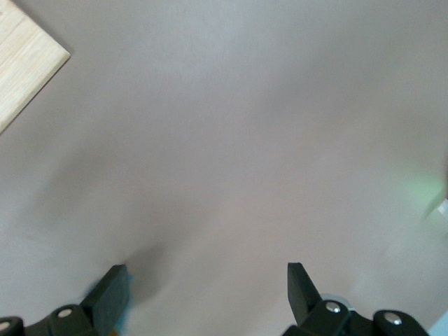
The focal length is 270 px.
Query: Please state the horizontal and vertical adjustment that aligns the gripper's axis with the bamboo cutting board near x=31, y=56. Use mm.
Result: left by 250 millimetres and up by 188 millimetres
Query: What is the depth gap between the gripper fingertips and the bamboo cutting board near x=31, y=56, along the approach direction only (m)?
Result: ~0.226 metres
